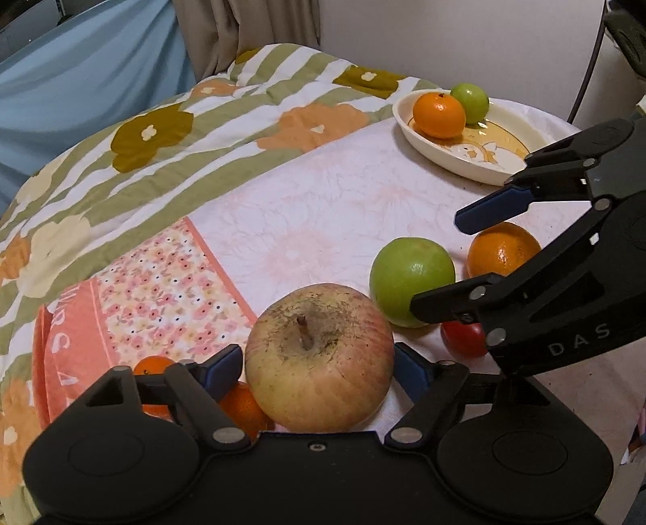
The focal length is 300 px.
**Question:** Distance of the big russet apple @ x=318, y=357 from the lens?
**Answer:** 0.11 m

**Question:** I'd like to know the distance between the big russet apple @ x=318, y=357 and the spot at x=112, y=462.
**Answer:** 0.08 m

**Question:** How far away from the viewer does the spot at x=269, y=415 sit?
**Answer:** 0.12 m

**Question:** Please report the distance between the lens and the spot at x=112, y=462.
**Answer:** 0.04 m

